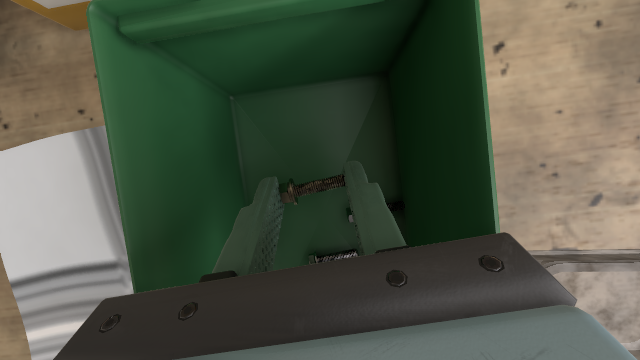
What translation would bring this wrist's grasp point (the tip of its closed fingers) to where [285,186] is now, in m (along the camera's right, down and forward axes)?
(-0.016, 0.002, -0.005)

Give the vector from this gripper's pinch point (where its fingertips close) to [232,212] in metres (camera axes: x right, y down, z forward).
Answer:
(-0.065, 0.024, 0.046)

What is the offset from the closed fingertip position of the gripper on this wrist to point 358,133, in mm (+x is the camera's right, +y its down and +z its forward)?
(37, -42, 61)

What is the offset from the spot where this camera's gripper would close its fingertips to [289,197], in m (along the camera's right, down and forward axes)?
(-0.013, 0.008, -0.006)

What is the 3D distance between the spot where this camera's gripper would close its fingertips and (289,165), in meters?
0.072

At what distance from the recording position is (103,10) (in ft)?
0.336

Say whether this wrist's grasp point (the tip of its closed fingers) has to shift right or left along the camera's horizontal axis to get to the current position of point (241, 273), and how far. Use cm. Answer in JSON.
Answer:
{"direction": "left", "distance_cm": 2.3}

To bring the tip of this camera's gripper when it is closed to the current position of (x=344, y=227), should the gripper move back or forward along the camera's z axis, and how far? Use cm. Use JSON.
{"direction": "forward", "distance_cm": 6.7}

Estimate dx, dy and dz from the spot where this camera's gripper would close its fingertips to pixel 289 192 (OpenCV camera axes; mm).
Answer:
(-13, 5, -7)

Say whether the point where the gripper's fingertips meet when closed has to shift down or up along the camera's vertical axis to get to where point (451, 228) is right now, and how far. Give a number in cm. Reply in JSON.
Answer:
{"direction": "down", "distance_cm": 2.3}

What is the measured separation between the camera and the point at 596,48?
0.201m

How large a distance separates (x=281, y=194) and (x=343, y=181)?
0.122 ft

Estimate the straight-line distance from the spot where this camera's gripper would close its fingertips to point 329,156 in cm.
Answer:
6.9

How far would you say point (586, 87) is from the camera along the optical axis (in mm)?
203

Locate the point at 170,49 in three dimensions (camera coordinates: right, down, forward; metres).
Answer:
(-0.082, -0.071, 0.137)

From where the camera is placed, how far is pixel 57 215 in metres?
0.241

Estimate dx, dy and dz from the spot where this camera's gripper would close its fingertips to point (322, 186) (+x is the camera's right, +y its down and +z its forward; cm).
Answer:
(0.6, 0.2, -0.5)

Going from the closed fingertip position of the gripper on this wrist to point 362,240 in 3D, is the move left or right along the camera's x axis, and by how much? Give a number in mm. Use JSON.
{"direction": "right", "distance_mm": 19}
